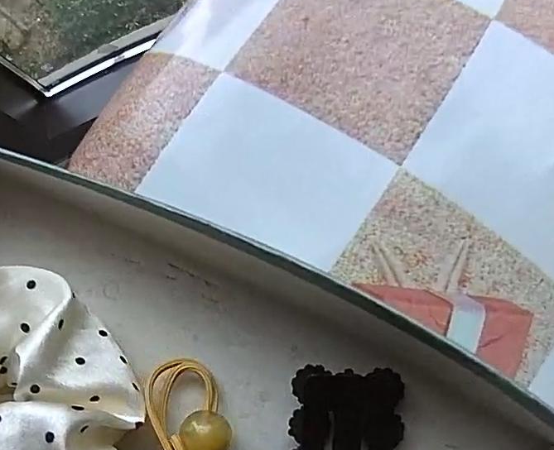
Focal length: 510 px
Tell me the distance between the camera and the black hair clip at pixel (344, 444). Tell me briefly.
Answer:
Roughly 4.4 in from the viewpoint.
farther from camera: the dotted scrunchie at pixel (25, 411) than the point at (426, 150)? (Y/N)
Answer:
N
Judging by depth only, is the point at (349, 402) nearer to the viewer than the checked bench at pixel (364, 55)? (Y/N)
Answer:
Y
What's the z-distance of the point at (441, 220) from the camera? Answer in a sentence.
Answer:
I'd estimate 5.4 in.
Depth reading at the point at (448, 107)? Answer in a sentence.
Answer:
The point at (448, 107) sits about 5.7 in away.
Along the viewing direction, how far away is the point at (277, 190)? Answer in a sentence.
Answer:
The depth is 5.8 in.
